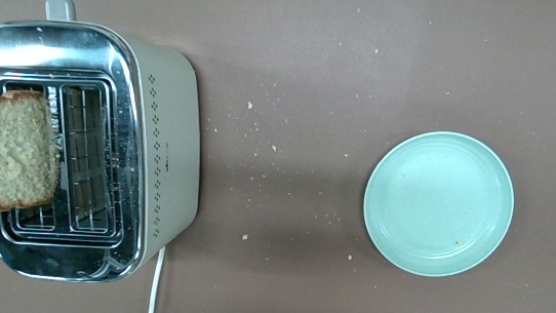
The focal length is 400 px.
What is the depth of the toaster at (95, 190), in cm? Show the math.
Actual size ≈ 24.1 cm
Edges: (95, 25), (95, 281)
Size in pixels = 281 − 25 = 256 px
Depth = focal length × actual size / size in pixels = 400 × 24.1 / 256 = 37.7 cm
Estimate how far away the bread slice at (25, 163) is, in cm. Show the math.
Actual size ≈ 10.6 cm
Edges: (25, 90), (25, 206)
Size in pixels = 206 − 90 = 116 px
Depth = focal length × actual size / size in pixels = 400 × 10.6 / 116 = 36.6 cm
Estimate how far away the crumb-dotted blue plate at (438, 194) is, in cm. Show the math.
Actual size ≈ 19.9 cm
Edges: (364, 204), (513, 204)
Size in pixels = 513 − 364 = 149 px
Depth = focal length × actual size / size in pixels = 400 × 19.9 / 149 = 53.4 cm
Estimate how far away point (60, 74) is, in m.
0.35
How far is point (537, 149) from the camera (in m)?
0.53
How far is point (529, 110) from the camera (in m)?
0.52
